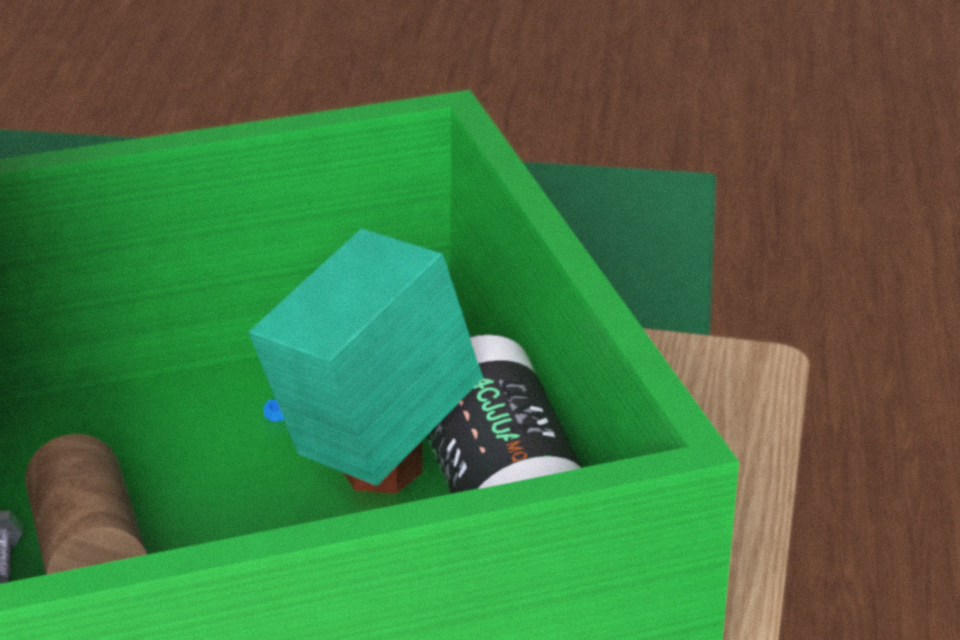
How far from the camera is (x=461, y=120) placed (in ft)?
3.219

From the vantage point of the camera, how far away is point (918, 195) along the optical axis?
2822 mm

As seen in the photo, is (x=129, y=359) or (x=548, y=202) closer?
(x=548, y=202)

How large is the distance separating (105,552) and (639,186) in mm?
445

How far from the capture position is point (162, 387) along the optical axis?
3.304 ft

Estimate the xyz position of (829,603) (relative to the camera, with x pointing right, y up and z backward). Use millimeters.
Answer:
(344, -279, -2144)

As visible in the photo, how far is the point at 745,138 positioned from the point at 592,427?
2115mm

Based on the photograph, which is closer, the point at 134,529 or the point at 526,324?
the point at 134,529

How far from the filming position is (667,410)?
79.5 centimetres

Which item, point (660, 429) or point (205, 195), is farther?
point (205, 195)

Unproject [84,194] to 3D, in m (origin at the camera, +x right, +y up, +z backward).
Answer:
(-0.173, 0.055, -0.954)

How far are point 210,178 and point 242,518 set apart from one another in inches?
6.11

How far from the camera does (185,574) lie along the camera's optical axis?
71.5 centimetres

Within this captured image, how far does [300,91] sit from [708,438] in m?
2.322

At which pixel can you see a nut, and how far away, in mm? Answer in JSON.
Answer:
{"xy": [273, 411], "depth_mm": 983}

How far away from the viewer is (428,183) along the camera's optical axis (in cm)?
101.0

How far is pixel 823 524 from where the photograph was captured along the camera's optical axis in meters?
2.248

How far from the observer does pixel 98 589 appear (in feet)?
2.321
